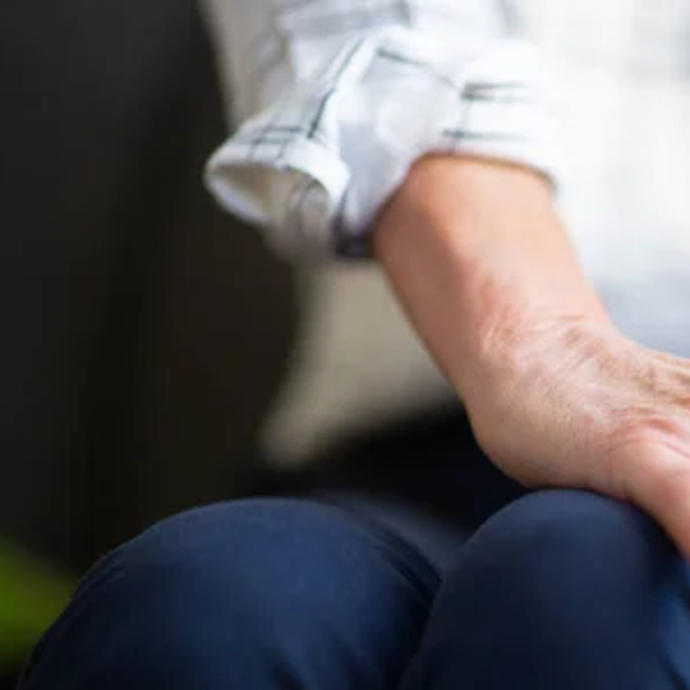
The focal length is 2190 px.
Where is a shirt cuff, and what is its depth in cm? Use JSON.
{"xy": [380, 132], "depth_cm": 73.1}
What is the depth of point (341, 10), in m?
0.77
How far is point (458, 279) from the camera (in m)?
0.71
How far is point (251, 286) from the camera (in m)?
1.08
